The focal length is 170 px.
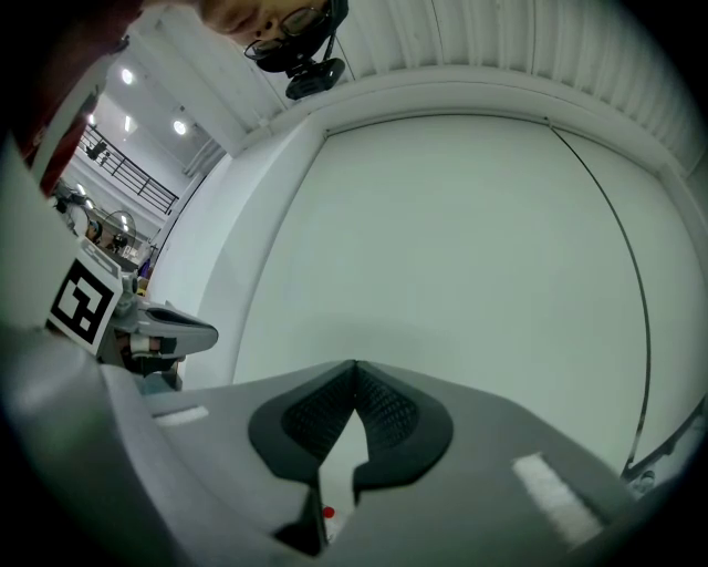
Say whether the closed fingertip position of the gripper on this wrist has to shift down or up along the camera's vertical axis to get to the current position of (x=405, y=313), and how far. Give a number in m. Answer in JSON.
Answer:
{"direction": "down", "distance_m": 0.038}

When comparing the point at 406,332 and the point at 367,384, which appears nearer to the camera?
the point at 367,384

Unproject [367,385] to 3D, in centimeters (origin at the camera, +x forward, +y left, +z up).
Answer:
(9.2, -0.8, -6.5)

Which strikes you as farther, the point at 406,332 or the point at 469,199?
the point at 469,199

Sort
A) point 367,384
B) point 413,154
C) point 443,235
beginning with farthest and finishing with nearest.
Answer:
point 413,154 → point 443,235 → point 367,384

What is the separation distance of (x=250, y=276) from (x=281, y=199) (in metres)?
0.444

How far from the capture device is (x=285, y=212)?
841mm

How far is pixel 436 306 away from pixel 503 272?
218 mm

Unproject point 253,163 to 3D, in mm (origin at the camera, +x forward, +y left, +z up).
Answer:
(976, 753, 868)

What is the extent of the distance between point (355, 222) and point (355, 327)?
0.386 m

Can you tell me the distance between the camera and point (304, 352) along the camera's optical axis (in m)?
0.494

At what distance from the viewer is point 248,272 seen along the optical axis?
68.0 cm

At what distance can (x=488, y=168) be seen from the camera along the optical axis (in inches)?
19.39

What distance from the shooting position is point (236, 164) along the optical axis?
1.239 meters

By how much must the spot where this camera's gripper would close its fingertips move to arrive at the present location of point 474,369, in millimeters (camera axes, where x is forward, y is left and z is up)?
(215, -292, -162)

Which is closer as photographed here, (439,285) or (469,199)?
(439,285)

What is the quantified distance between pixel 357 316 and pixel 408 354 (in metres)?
0.176

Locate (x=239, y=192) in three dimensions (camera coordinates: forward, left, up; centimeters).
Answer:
(82.1, 70.0, 53.2)

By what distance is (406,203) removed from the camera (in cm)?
56.5

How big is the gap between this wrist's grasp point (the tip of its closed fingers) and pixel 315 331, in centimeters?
43.2

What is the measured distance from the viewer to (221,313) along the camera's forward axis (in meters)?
0.569

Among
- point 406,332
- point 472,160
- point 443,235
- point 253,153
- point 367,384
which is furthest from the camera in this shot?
point 253,153

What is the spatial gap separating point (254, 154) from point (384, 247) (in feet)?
4.803

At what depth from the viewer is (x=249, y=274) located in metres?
0.685

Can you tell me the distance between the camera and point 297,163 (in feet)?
2.865

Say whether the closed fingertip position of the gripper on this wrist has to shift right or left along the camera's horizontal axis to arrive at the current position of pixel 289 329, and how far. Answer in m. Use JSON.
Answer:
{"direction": "left", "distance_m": 0.222}

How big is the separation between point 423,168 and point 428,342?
67.5 centimetres
